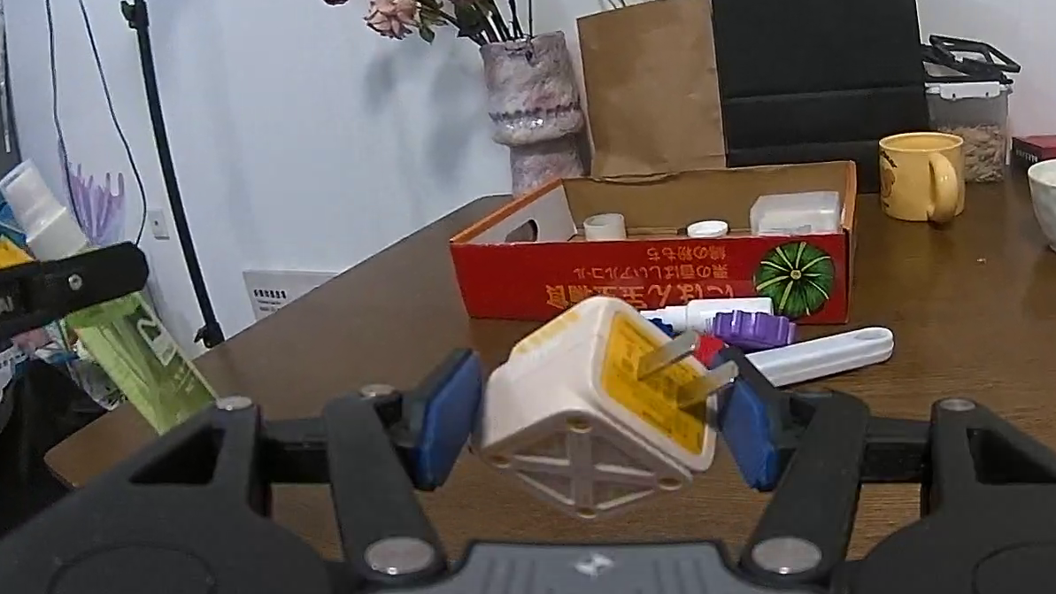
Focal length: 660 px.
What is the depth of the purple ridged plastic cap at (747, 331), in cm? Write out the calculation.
Physical span ≈ 5.6 cm
Edges: (710, 331), (795, 331)
Span in the image = 795 - 710 = 85 px
Depth = focal length · physical span / span in the image = 660 · 5.6 / 85 = 43.5 cm
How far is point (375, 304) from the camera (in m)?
0.644
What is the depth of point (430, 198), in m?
1.165
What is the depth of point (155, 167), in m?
1.508
